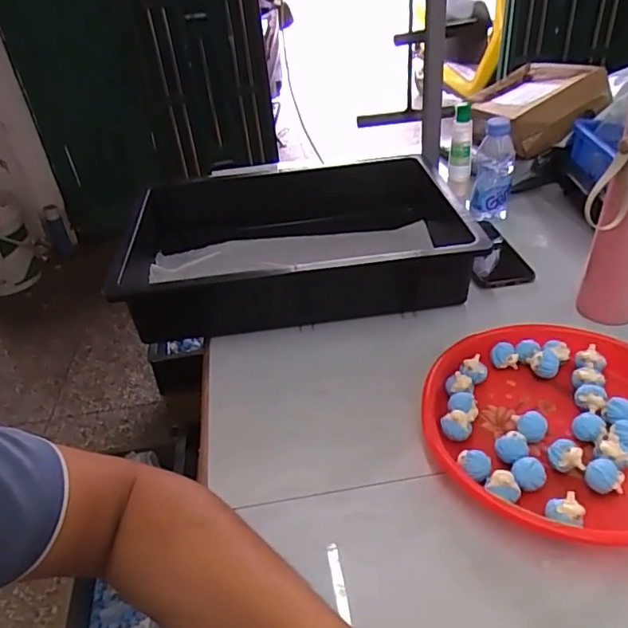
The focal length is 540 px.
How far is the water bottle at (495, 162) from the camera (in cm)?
81.5
